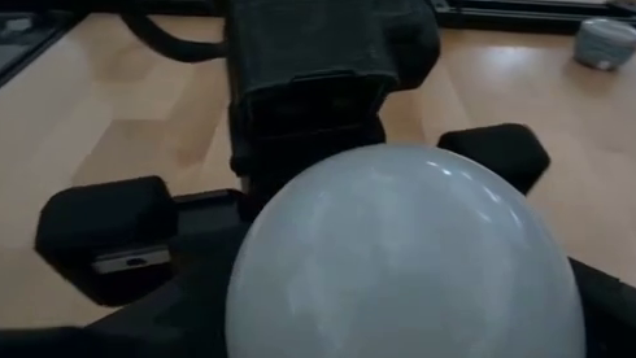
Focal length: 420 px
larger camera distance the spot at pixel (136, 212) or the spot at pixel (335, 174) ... spot at pixel (136, 212)
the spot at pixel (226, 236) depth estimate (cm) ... 14
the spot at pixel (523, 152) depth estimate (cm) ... 16
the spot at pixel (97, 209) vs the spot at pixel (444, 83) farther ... spot at pixel (444, 83)
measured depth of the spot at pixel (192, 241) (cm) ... 14
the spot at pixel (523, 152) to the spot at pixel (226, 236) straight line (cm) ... 12
